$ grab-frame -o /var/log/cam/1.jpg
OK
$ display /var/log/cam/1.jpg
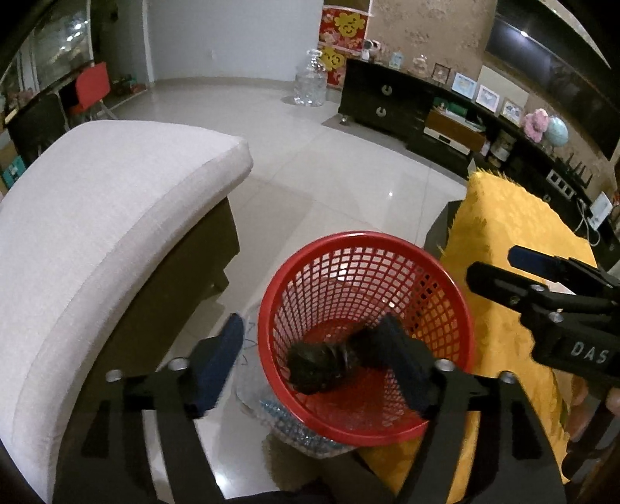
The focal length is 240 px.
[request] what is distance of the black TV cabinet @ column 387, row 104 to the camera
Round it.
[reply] roughly 106 cm
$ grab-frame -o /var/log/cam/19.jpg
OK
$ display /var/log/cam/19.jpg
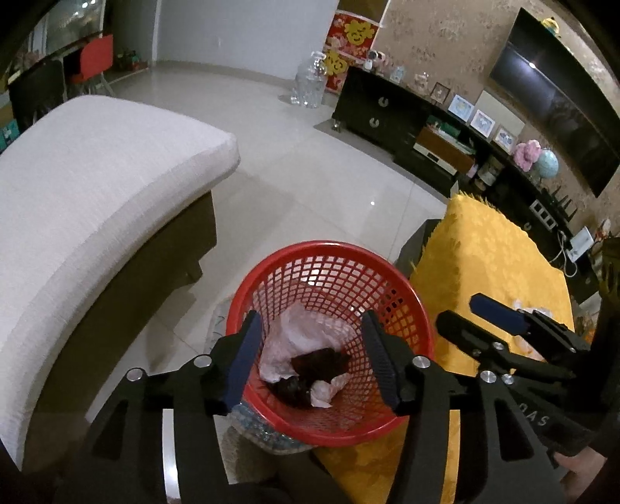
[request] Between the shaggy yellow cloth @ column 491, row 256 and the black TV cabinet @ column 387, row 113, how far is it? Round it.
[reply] roughly 107 cm
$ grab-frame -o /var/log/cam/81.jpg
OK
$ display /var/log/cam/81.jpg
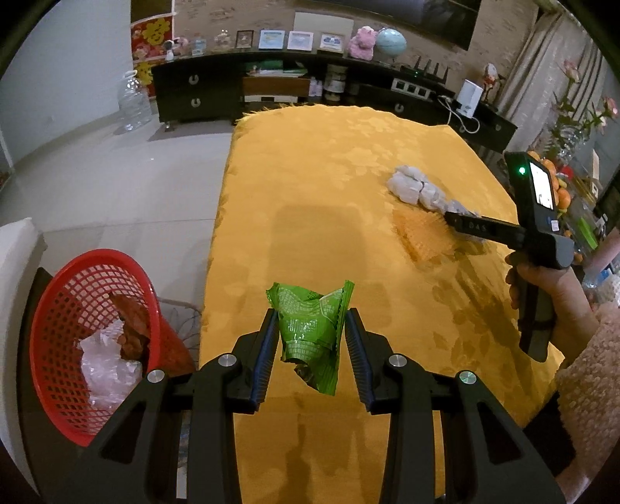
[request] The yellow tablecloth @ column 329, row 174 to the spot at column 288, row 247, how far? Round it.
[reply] roughly 14 cm
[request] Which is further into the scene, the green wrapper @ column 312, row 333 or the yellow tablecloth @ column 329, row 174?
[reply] the yellow tablecloth
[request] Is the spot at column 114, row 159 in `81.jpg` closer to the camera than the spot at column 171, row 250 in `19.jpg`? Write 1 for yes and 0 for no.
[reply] 0
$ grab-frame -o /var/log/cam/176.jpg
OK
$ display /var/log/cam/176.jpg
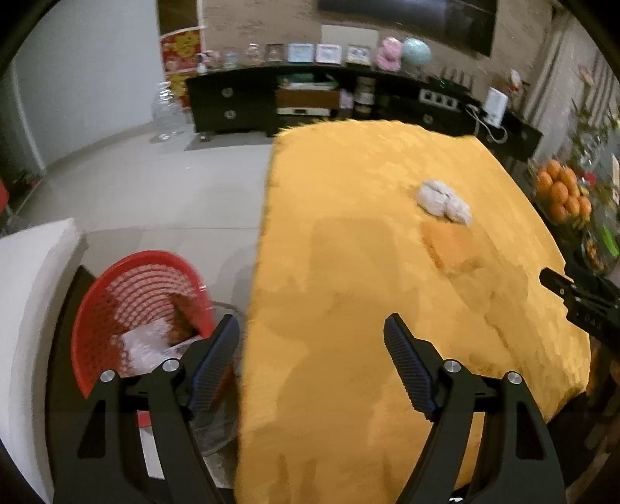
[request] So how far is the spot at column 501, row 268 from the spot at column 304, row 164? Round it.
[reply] roughly 35 cm
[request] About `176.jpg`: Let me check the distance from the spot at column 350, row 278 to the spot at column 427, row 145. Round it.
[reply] roughly 43 cm
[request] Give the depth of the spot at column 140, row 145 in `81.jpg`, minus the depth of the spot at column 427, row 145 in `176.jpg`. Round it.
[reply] 54 cm
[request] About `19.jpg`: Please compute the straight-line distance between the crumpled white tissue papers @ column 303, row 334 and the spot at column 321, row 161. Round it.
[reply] roughly 96 cm
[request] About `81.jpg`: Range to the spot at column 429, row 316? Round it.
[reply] roughly 21 cm
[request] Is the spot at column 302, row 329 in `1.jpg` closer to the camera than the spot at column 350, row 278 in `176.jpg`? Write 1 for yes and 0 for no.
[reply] 0
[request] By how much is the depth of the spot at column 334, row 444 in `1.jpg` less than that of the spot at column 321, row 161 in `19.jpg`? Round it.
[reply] 83 cm
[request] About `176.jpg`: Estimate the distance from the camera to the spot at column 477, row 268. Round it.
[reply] roughly 26 cm
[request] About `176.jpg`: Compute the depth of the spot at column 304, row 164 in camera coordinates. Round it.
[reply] roughly 38 cm
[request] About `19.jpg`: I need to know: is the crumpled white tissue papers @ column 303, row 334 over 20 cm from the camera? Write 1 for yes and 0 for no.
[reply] 1
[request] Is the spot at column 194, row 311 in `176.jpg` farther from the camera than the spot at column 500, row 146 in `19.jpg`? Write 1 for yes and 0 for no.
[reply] 0
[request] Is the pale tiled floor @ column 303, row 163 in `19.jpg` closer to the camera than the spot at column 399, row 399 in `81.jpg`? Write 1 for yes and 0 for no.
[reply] 0
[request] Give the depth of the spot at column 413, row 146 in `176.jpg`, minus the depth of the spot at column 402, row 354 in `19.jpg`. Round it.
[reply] 37 cm
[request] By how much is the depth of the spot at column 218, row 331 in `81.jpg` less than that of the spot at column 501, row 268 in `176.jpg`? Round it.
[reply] 8 cm
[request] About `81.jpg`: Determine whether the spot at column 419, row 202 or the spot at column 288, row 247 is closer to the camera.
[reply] the spot at column 288, row 247
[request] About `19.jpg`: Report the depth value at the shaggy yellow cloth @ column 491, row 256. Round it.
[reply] roughly 37 cm
